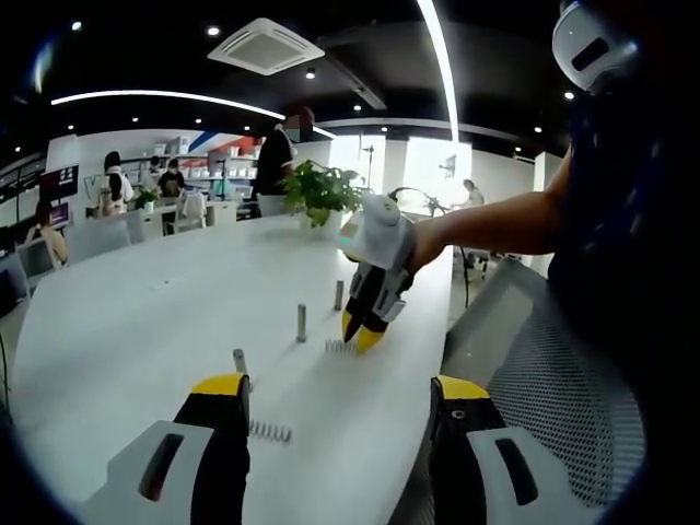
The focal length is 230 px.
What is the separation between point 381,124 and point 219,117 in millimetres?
3766

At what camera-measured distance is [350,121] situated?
14.916 ft

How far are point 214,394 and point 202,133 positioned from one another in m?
5.620

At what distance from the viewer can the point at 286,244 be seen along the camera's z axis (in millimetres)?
855

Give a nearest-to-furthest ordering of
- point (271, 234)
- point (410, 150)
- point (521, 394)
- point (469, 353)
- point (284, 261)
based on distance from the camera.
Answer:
1. point (521, 394)
2. point (469, 353)
3. point (284, 261)
4. point (271, 234)
5. point (410, 150)

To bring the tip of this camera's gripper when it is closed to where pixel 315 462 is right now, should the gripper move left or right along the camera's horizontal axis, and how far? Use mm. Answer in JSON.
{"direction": "left", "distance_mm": 31}

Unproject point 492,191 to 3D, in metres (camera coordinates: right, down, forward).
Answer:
(3.214, -1.740, 4.111)

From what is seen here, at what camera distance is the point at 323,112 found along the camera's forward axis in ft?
14.436

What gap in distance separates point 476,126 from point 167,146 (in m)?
6.248

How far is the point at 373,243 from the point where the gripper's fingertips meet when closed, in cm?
14.7

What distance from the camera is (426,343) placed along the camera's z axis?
348 millimetres

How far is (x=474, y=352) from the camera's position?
28.6 cm

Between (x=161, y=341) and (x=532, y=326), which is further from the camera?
(x=161, y=341)

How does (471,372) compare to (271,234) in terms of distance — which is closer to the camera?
(471,372)

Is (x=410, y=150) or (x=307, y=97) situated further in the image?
(x=410, y=150)

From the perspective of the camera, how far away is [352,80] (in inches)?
112.87

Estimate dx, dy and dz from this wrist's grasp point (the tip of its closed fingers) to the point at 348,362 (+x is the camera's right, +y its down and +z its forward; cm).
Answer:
(0.0, 6.5, 18.1)

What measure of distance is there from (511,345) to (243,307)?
0.433m

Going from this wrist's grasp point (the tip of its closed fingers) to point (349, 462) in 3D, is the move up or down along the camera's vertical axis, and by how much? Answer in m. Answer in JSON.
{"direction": "down", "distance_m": 0.117}

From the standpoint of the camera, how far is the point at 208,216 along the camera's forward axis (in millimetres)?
2684

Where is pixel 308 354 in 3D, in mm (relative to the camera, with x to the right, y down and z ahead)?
(-51, 115, 303)

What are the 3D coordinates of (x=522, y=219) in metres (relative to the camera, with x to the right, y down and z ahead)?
(0.242, -0.071, 0.244)

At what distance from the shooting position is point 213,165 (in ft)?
11.006

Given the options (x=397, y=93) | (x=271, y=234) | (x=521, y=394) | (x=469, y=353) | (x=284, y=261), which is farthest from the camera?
(x=397, y=93)

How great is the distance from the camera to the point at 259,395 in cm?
22.4

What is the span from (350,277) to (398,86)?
166.91 inches

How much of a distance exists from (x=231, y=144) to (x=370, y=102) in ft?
10.390
